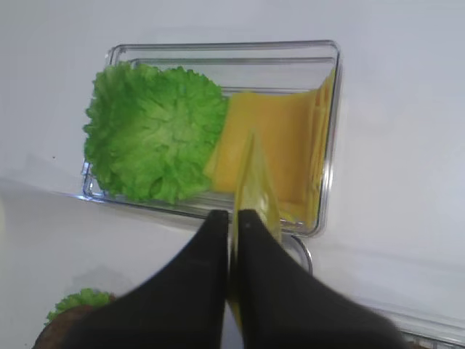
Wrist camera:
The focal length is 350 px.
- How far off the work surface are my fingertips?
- 18.0 centimeters.
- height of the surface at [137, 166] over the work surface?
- 4.6 centimeters.
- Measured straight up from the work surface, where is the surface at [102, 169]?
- 6.7 centimeters.
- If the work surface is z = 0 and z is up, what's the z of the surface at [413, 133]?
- 0.0 centimeters.
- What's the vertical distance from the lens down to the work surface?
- 29.8 centimeters.
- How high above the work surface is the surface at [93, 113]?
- 8.5 centimeters.
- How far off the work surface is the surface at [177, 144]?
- 3.5 centimeters.
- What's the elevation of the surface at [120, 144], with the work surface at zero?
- 5.8 centimeters.
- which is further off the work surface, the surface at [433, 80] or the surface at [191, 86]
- The surface at [191, 86].
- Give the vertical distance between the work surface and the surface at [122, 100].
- 6.2 centimeters.
